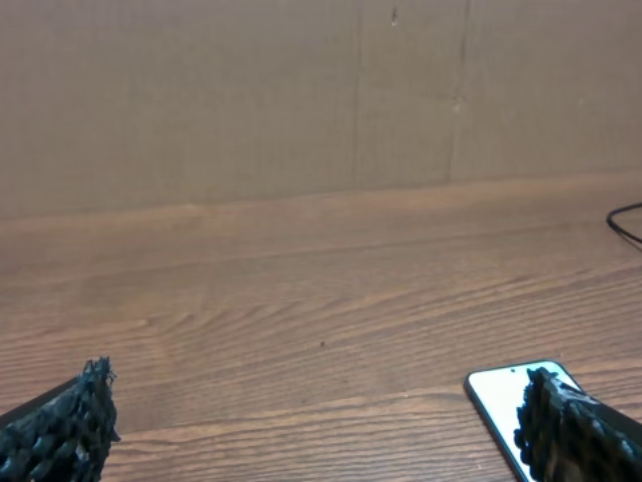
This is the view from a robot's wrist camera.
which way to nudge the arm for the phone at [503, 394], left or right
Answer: right
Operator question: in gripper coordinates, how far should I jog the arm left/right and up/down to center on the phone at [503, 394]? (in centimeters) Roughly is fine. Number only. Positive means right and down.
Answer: [13, 16]
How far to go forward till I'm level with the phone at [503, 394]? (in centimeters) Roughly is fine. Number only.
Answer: 15
